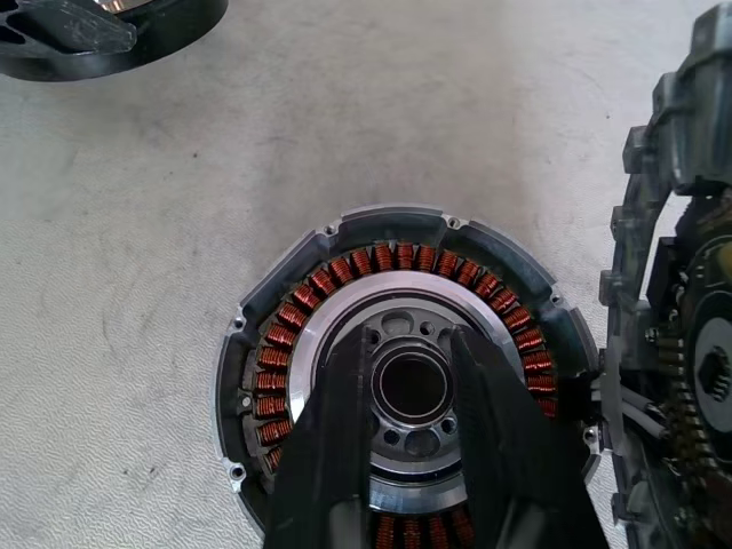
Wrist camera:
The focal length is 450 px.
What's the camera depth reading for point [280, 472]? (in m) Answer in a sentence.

From where the picture was taken, point [280, 472] is about 0.062 meters away.

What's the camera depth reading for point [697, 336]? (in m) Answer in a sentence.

From where the picture was taken, point [697, 336] is about 0.069 meters away.

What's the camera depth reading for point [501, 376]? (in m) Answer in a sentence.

From where the picture was taken, point [501, 376] is about 0.076 meters away.

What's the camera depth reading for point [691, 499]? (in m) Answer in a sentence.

From where the picture was taken, point [691, 499] is about 0.073 meters away.

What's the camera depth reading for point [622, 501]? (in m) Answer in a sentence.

From where the picture was taken, point [622, 501] is about 0.083 meters away.

